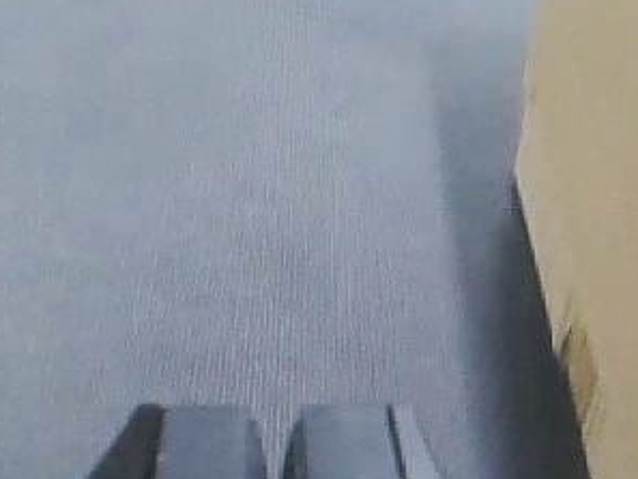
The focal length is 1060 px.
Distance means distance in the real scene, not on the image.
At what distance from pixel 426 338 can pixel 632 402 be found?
0.12 m

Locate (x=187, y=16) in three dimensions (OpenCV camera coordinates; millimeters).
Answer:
(-83, -143, 669)

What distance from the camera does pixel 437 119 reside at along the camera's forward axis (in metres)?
0.59

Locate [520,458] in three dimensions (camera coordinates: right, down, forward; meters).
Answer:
(0.074, 0.080, 0.405)

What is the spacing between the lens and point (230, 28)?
0.66 metres

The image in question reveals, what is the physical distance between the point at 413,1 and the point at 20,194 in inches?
12.21

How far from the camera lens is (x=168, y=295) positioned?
1.518 feet

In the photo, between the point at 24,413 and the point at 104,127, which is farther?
the point at 104,127

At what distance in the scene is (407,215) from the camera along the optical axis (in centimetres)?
51.6

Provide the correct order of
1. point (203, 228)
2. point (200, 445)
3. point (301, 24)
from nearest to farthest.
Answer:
point (200, 445) → point (203, 228) → point (301, 24)

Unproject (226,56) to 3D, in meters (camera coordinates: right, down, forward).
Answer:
(-0.055, -0.110, 0.628)

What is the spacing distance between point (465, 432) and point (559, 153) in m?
0.12

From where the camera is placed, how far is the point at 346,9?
0.68m

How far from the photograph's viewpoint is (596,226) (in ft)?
1.26

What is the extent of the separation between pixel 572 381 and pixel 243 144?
21.9cm

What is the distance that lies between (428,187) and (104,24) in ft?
0.81

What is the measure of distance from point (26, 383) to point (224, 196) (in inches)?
5.74

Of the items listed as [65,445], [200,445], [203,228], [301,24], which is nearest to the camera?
[200,445]

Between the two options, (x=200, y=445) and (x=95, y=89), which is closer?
(x=200, y=445)

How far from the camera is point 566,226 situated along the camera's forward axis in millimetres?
429

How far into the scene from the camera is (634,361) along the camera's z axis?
1.101ft

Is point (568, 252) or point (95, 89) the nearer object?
point (568, 252)

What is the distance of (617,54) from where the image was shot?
35.5 cm
